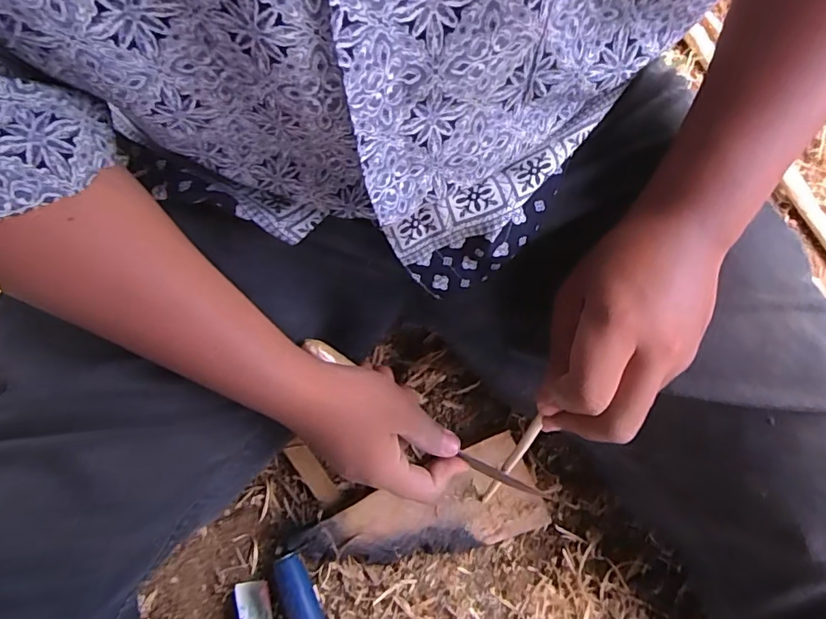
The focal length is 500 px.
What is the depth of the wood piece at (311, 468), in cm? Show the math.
Endpoints: (288, 443), (333, 502)
Real size ≈ 6.5 cm
Apparent size = √((333 - 288)² + (502 - 443)²) = 74 px
Depth = focal length · real size / apparent size = 500 · 6.5 / 74 = 43.9 cm
